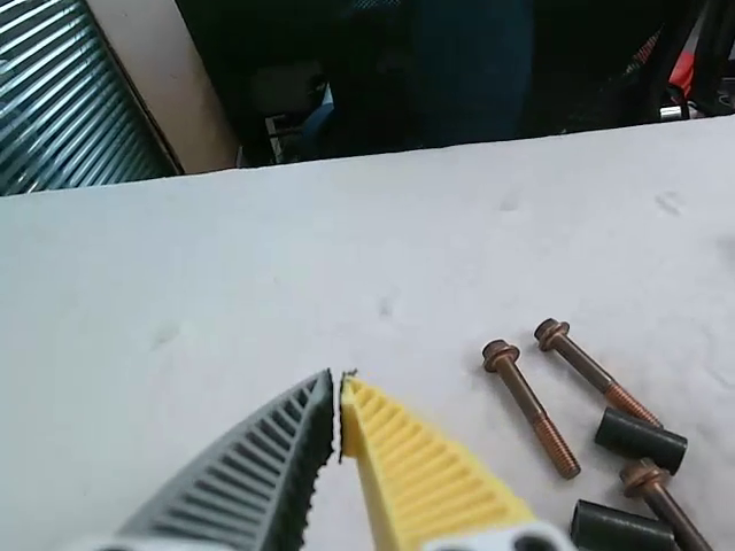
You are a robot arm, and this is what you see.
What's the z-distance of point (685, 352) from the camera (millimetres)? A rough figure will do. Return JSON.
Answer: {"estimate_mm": 247}
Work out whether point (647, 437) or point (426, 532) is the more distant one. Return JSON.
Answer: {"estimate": "point (647, 437)"}
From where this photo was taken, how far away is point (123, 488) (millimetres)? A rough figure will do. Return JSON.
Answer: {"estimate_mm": 244}
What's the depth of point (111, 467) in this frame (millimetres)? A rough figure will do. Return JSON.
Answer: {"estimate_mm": 252}
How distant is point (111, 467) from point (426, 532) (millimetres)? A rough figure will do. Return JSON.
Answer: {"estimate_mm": 222}
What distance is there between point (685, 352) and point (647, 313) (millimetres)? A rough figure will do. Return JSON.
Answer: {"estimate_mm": 27}
